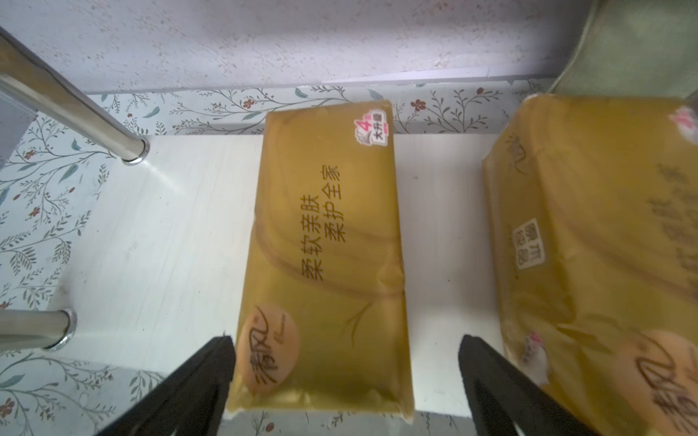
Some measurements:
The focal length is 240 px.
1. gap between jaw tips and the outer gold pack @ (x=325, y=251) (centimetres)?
4.1 cm.
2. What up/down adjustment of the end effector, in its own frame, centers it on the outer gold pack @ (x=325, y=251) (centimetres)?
Up: 2.0 cm.
